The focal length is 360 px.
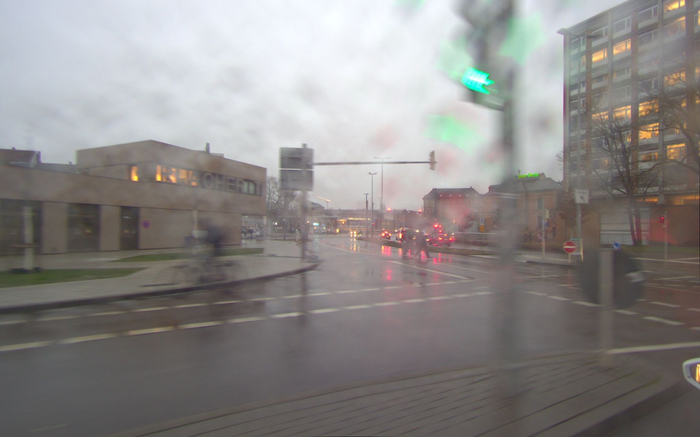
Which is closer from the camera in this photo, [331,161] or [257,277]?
[257,277]

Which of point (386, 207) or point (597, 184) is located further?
point (386, 207)

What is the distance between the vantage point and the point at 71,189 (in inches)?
828

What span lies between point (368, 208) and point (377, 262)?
36.7 feet

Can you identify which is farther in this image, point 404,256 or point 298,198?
point 404,256

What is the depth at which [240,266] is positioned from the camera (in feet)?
29.9

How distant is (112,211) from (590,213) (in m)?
28.6

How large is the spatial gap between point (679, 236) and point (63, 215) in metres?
59.9

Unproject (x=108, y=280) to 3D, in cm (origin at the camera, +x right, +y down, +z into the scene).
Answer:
(-673, 158, 989)

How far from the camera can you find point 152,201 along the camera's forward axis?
1008 inches

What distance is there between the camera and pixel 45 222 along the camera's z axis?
19914 millimetres

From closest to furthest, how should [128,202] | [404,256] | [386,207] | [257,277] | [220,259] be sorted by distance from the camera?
[220,259] → [257,277] → [404,256] → [128,202] → [386,207]

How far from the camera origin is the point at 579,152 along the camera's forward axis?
63.6 feet

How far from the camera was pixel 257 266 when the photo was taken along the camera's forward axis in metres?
13.4

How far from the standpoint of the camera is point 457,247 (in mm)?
31188

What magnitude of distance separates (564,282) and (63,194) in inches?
1004

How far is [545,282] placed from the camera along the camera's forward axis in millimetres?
18571

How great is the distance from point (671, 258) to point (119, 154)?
4045 centimetres

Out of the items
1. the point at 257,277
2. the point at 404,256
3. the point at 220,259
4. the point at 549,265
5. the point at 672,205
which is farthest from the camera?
the point at 672,205

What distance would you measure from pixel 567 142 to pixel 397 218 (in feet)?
186

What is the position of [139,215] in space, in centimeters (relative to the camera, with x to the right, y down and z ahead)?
(-1477, -40, 2487)

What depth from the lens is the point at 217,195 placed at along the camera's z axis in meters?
31.2

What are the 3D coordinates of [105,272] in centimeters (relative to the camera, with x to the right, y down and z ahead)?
(-833, 168, 1213)
